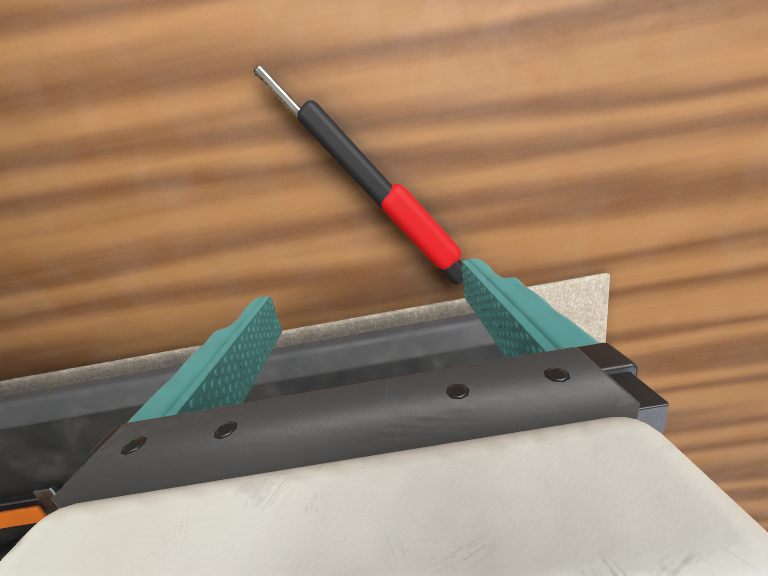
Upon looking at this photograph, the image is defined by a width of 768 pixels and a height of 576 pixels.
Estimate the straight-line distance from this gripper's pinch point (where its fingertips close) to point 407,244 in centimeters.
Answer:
10.0

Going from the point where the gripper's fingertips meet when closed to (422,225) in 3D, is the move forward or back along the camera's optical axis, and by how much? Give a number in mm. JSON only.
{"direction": "forward", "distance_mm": 59}

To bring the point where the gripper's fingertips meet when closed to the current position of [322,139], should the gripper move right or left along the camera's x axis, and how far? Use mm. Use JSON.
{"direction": "left", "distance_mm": 35}

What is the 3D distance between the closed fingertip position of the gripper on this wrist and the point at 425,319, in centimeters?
11.4

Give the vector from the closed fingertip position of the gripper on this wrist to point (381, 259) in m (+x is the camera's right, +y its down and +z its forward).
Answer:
(0.007, -0.030, 0.090)

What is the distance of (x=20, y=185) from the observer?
0.810ft

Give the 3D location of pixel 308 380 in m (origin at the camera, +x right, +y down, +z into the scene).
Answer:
(-0.063, 0.077, 0.264)

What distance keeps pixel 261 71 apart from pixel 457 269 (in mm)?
198

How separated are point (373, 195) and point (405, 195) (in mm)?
24

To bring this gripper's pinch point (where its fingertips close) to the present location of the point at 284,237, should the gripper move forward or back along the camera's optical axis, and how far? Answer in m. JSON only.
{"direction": "forward", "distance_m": 0.081}

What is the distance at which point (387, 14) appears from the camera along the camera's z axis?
216 millimetres

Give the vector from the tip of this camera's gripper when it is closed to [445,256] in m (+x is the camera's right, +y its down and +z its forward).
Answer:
(0.058, -0.030, 0.067)

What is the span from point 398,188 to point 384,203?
1.5 cm

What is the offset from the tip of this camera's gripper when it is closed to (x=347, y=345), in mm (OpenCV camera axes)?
(-20, 41, 68)

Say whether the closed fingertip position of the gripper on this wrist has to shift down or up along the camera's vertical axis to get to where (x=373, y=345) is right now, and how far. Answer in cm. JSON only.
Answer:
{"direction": "down", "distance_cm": 4.0}

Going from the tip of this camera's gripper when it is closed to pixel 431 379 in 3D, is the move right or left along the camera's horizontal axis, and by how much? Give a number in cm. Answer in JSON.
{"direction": "right", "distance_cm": 1.9}

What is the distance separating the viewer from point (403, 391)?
0.07 metres

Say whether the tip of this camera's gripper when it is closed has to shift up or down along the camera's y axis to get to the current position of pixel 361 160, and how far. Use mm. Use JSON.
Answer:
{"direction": "up", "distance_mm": 98}

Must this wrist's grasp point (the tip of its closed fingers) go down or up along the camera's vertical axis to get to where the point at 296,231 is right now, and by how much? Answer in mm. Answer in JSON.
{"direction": "up", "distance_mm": 53}

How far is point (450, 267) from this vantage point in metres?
0.26
